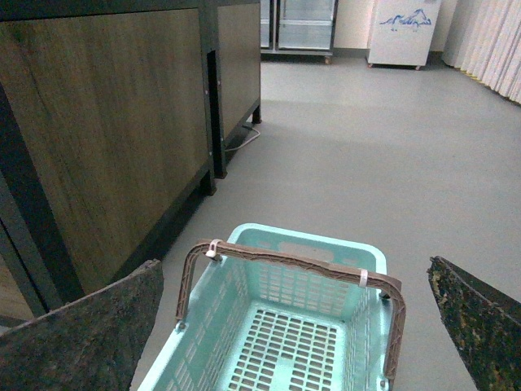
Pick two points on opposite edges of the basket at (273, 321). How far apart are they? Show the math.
Real span ≈ 26.4 cm
Edge pixels: (177, 307), (404, 307)
Apparent span = 404 - 177 = 227 px
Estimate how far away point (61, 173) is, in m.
0.446
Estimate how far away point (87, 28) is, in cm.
47.3
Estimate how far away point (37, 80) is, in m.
0.395
